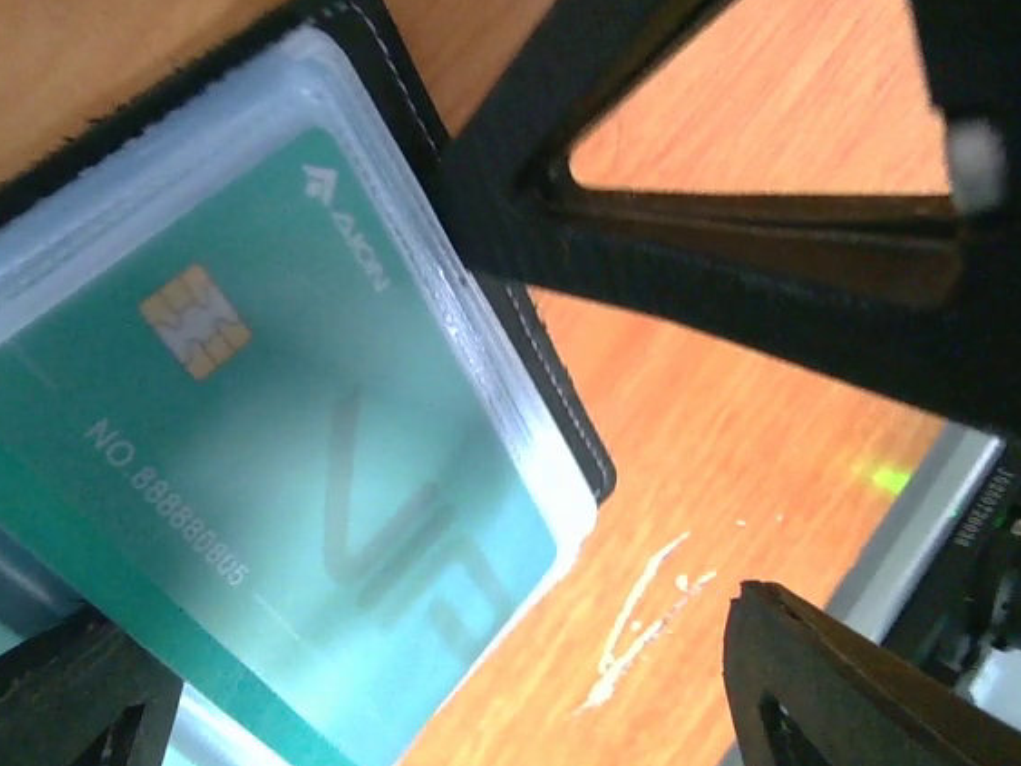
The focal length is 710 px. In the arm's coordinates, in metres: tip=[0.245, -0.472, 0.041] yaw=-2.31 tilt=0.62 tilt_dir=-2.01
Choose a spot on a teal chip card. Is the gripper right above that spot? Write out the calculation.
Teal chip card: pixel (238, 461)
Where the gripper would land: (403, 571)
Error right in the picture ~ -0.023 m
Error up in the picture ~ 0.024 m
Picture right, in the arm's axes = (cos(yaw), sin(yaw)) = (cos(-2.31), sin(-2.31)) = (-0.674, -0.739)
Picture up, in the arm's axes = (-sin(yaw), cos(yaw)) = (0.739, -0.674)
Move = error right * picture right + error up * picture up = -0.023 * (-0.674, -0.739) + 0.024 * (0.739, -0.674) = (0.033, 0.001) m
New position = tip + move = (0.245, -0.472) + (0.033, 0.001) = (0.278, -0.471) m
Length of the move = sqrt(0.033**2 + 0.001**2) = 0.033 m
Lined up (within 0.02 m)? 0.033 >= 0.02, so no
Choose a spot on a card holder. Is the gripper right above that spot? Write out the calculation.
Card holder: pixel (401, 84)
Where the gripper would land: (403, 571)
Error right in the picture ~ 0.006 m
Error up in the picture ~ 0.069 m
Picture right, in the arm's axes = (cos(yaw), sin(yaw)) = (cos(-2.31), sin(-2.31)) = (-0.674, -0.739)
Picture up, in the arm's axes = (-sin(yaw), cos(yaw)) = (0.739, -0.674)
Move = error right * picture right + error up * picture up = 0.006 * (-0.674, -0.739) + 0.069 * (0.739, -0.674) = (0.047, -0.051) m
New position = tip + move = (0.245, -0.472) + (0.047, -0.051) = (0.292, -0.523) m
Length of the move = sqrt(0.047**2 + (-0.051)**2) = 0.069 m
Lined up (within 0.02 m)? 0.069 >= 0.02, so no
